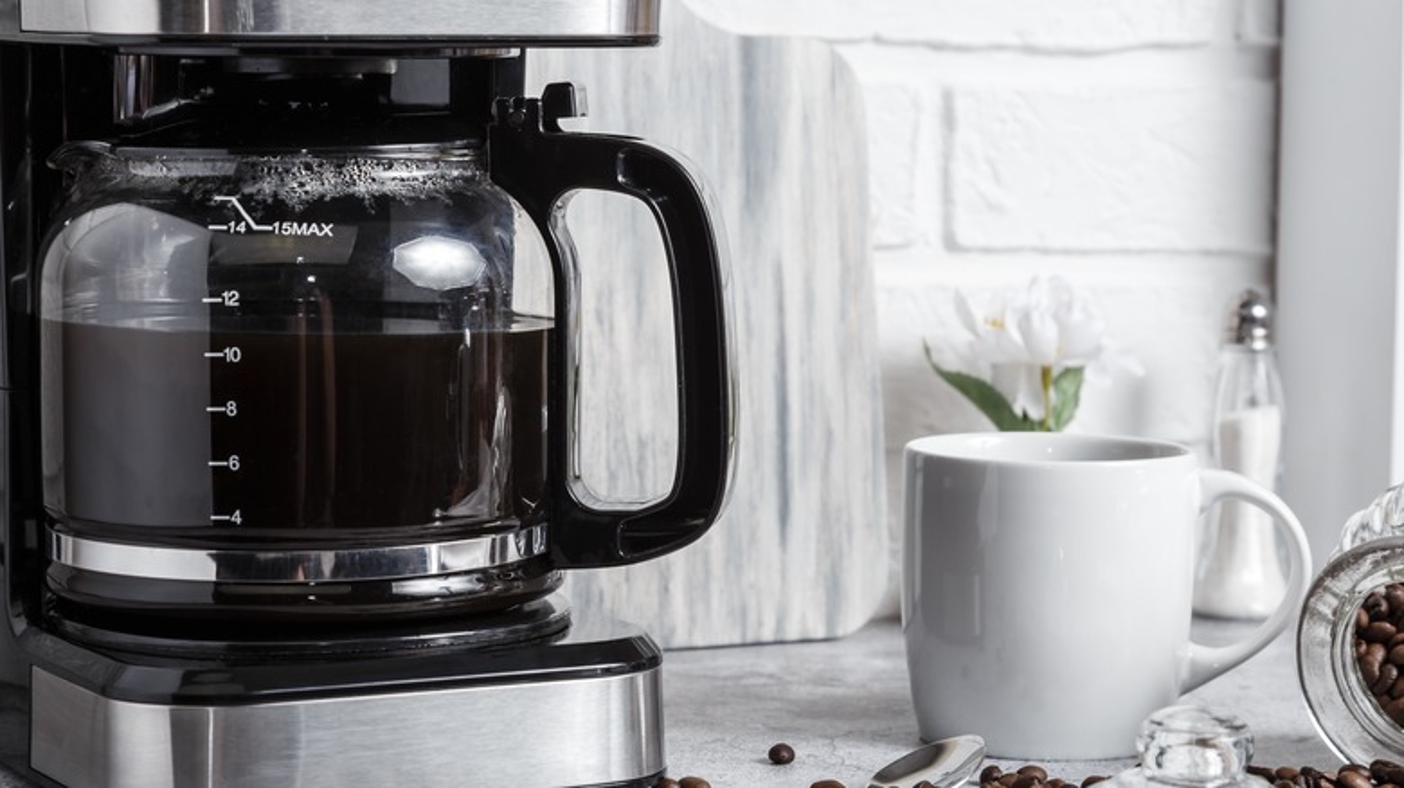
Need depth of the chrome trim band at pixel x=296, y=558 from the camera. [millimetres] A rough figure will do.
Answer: Approx. 830 millimeters
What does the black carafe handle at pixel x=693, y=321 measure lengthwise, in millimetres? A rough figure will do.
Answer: Approx. 138 millimeters
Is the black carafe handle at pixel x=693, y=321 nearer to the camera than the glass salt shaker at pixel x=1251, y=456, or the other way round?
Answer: The black carafe handle
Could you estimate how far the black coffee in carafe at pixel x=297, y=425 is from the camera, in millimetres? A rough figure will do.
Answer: Approx. 828 millimeters
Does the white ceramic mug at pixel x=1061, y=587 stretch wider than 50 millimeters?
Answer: Yep
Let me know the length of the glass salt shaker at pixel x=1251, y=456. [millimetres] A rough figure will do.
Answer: Approx. 122 millimeters
